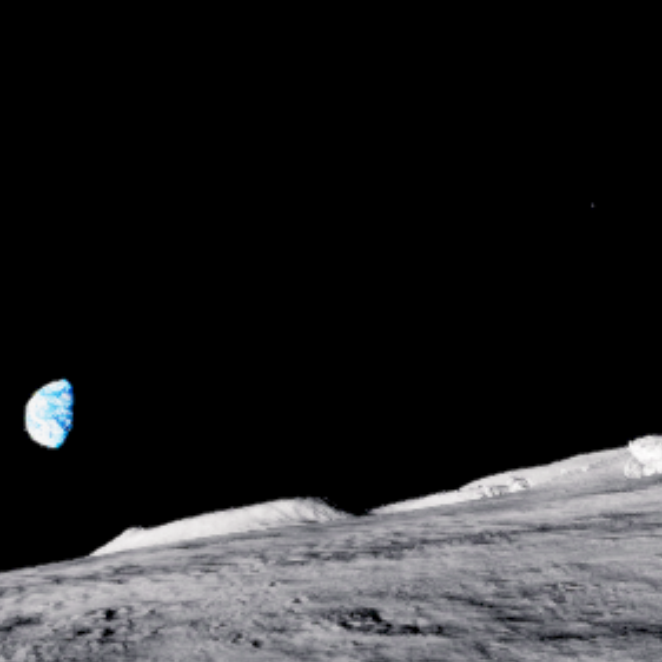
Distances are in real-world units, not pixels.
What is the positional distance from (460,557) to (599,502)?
16.3 metres

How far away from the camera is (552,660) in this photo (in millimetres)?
11464

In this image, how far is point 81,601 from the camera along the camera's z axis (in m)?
28.5

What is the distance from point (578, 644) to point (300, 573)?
15783mm

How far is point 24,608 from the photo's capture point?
2946cm

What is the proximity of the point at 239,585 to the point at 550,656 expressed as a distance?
16020mm

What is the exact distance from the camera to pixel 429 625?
49.5 ft

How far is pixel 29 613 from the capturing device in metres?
27.5

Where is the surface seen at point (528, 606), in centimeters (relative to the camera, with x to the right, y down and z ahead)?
(440, 618, 1567)

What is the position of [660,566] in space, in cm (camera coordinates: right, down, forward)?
(859, 621, 1821)

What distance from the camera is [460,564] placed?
23.3 meters

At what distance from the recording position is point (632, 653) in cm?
1128

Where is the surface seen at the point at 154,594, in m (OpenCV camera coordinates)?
(-6.24, 9.71, 26.88)

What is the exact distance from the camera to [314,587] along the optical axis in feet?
74.2

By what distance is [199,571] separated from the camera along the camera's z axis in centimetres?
3372
